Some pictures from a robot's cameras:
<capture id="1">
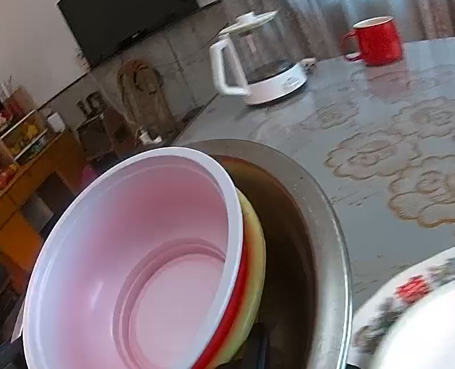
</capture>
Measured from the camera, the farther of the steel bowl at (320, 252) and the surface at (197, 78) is the surface at (197, 78).
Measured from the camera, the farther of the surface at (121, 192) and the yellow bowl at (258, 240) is the surface at (121, 192).
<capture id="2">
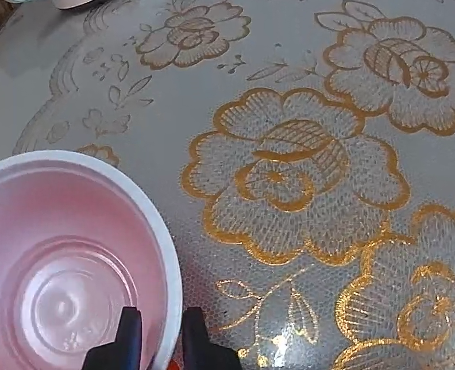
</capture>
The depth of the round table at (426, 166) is 16.0 cm.
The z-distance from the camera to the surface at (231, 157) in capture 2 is 18.9 cm.
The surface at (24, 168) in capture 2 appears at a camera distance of 12.6 cm.
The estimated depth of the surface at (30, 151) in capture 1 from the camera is 281.8 cm.
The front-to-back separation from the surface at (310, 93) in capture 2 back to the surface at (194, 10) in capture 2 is 8.2 cm.
